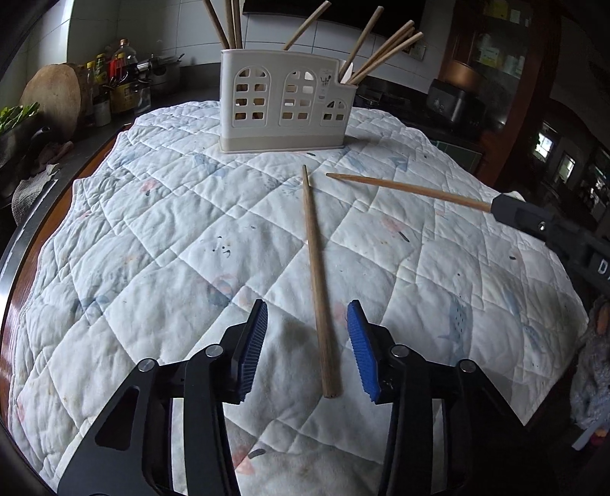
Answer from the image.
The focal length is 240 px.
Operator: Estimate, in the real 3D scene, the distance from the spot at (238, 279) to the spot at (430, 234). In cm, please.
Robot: 19.6
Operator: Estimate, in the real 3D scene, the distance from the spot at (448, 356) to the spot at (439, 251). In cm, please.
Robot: 11.1
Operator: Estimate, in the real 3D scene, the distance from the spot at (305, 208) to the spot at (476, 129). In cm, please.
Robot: 124.0
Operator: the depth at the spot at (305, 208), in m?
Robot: 0.215
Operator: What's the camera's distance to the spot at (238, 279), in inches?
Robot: 6.2
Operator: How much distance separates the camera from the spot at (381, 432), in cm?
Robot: 9.7
